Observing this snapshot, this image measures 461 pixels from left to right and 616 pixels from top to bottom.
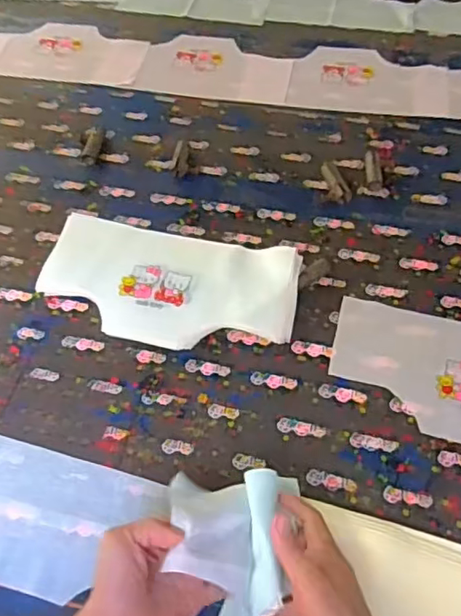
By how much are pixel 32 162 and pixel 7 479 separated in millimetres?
512

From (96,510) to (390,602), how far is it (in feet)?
0.94

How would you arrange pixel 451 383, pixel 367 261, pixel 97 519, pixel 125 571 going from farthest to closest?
1. pixel 367 261
2. pixel 451 383
3. pixel 97 519
4. pixel 125 571

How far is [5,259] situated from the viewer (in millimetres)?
755

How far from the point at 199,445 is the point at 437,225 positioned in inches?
17.27

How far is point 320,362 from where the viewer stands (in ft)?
2.21

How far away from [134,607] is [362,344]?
39.0 centimetres

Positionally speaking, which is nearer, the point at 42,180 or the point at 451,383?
the point at 451,383

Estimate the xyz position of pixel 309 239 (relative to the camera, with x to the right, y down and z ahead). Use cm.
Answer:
(10.3, -8.9, 77.8)

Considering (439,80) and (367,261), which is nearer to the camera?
(367,261)

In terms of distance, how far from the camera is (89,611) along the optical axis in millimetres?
412

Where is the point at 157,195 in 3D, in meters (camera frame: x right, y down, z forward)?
(-0.105, -0.160, 0.827)

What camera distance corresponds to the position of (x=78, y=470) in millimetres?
586

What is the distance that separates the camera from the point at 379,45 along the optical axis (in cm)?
105.1

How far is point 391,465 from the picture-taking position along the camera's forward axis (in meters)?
0.60

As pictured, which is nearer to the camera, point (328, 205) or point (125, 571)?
point (125, 571)

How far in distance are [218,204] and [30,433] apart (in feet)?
1.32

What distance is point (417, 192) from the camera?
2.701 ft

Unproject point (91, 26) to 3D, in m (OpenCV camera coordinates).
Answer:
(-0.259, -0.518, 1.074)

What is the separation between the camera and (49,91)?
0.98 m

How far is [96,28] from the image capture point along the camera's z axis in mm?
1070

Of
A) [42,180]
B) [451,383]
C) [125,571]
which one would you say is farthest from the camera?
[42,180]

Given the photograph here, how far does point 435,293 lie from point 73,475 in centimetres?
48.0
